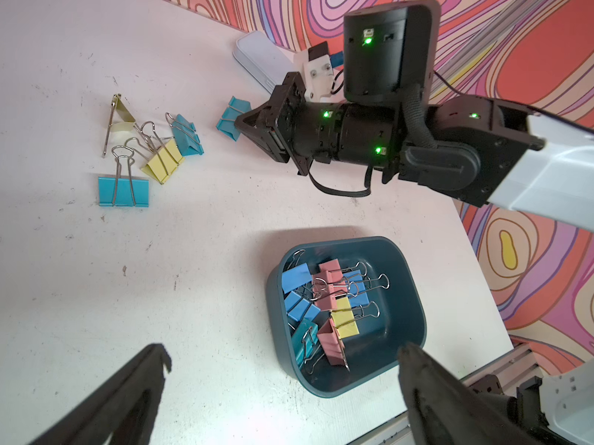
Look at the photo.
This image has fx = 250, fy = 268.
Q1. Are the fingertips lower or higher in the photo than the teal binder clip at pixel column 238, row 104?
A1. lower

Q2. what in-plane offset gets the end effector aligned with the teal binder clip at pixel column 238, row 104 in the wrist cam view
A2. left by 7.3cm, up by 5.8cm

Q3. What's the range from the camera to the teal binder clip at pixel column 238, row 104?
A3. 43.9cm

